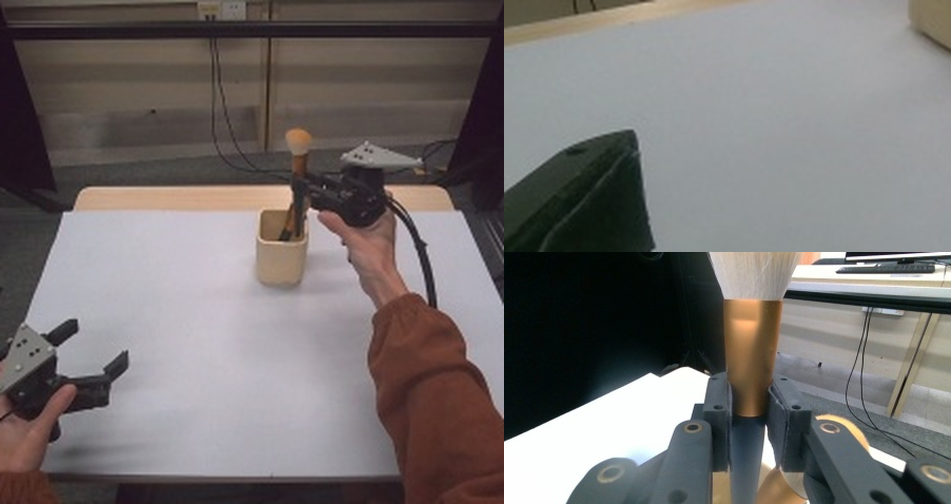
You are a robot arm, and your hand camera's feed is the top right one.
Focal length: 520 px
[request] Is the surface at x=548, y=24 further back in the scene than the surface at x=939, y=1? Answer yes or no.
[reply] Yes.
[request] Is the surface at x=584, y=159 further back in the scene than the surface at x=716, y=60? Answer yes or no.
[reply] No.
[request] Is the surface at x=531, y=87 further back in the scene than the surface at x=903, y=222? Answer yes or no.
[reply] Yes.
[request] Camera distance of the surface at x=510, y=85?
[reply] Approximately 37.1 centimeters.
